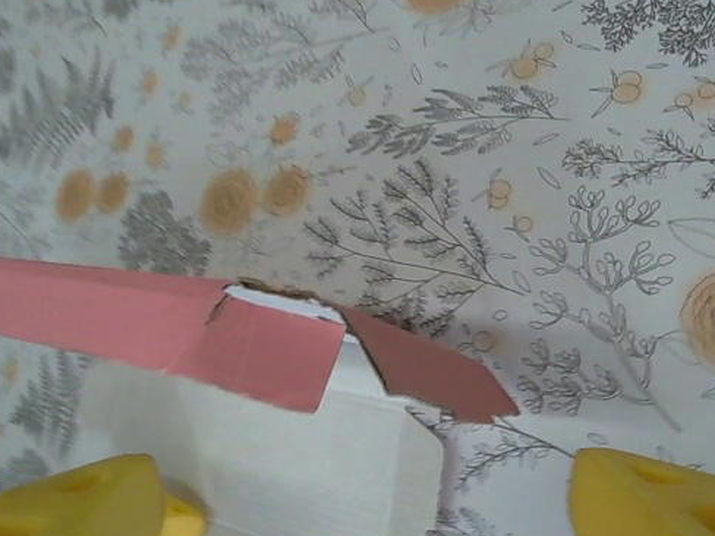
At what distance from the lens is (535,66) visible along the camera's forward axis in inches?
10.42

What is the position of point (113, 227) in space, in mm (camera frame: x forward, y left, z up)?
(383, 164, 27)

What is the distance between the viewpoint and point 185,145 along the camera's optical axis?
36.6 cm

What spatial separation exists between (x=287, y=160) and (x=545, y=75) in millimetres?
143

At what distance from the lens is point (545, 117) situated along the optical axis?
258mm

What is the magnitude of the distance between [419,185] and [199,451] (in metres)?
0.18

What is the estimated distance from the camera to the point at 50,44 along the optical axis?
1.537ft

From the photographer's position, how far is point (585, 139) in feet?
0.81

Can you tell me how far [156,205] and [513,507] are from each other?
272 millimetres

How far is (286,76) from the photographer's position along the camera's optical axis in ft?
1.10

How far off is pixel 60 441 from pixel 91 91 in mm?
252

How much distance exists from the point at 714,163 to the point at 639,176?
0.03m

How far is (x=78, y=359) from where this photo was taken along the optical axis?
0.37 metres

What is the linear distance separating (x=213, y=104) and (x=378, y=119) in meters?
0.12

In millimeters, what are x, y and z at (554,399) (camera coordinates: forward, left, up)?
(232, -80, -53)

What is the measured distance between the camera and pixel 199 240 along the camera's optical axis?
342 millimetres

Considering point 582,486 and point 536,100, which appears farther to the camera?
point 536,100

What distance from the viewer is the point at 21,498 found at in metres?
0.07

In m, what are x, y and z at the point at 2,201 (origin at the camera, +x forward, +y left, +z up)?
(0.454, 0.284, 0.053)

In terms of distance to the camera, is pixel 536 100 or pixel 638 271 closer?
pixel 638 271

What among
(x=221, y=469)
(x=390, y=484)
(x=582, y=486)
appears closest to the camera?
(x=582, y=486)

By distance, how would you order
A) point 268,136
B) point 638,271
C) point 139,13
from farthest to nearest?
point 139,13
point 268,136
point 638,271

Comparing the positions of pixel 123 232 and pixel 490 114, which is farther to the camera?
pixel 123 232
